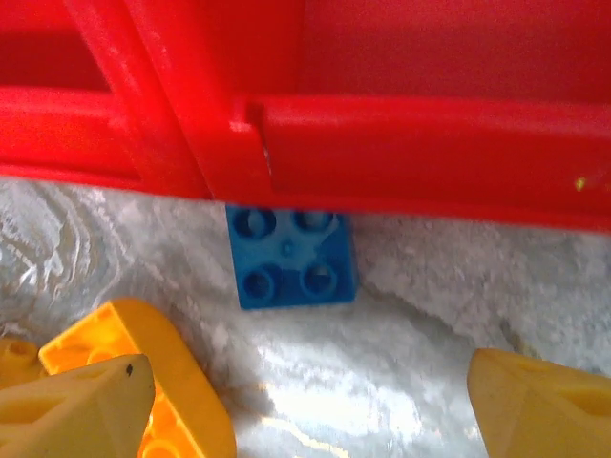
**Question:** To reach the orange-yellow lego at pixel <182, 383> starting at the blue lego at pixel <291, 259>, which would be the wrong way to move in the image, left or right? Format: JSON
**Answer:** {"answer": "right"}

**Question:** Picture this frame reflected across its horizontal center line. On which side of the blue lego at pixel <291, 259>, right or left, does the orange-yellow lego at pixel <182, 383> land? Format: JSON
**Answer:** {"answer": "left"}

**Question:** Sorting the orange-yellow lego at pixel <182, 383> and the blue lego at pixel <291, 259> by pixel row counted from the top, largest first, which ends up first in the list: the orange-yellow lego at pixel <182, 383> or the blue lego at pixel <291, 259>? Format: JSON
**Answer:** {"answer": "the orange-yellow lego"}

